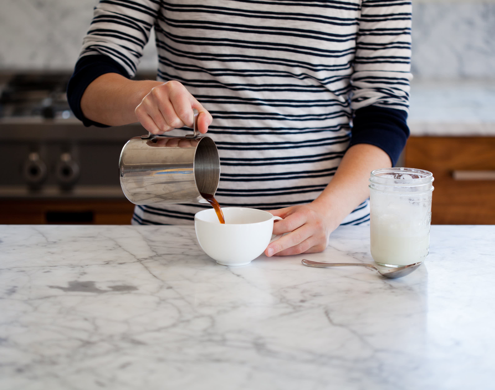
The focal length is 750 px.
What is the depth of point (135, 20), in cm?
121.0
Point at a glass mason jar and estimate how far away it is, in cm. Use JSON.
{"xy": [400, 215], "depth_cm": 94.8}
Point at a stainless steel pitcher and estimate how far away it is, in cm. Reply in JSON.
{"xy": [169, 168], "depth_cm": 95.2}
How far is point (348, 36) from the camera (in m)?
1.233
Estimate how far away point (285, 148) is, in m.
1.253
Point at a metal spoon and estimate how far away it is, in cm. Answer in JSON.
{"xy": [384, 272], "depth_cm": 93.7}
